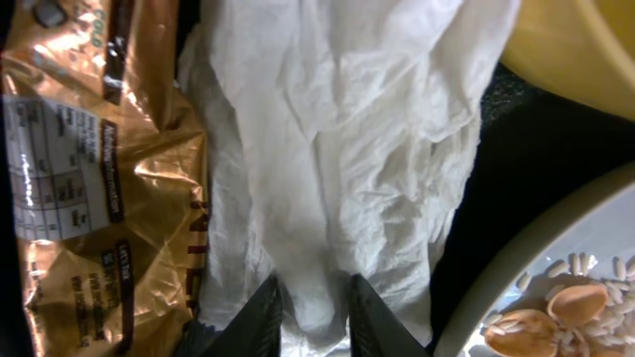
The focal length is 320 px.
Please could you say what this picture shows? The picture shows a close view of a crumpled white sheet between a shiny gold-brown wrapper and two partly visible items, one yellow and one pale and round, with dark gripper fingers at the bottom.
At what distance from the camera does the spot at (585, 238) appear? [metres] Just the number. 0.096
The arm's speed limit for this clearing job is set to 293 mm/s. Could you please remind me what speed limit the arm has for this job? The arm's speed limit for this job is 293 mm/s.
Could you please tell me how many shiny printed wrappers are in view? There is one shiny printed wrapper in view.
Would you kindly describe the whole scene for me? A crumpled white sheet lies in the middle on a dark surface, with a shiny gold-brown printed wrapper to its left. On the right are part of a smooth yellow object and a pale round item with brown nut-like shapes and small grains on it. Two dark gripper fingers reach in from the bottom edge.
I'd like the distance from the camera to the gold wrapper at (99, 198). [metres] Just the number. 0.069
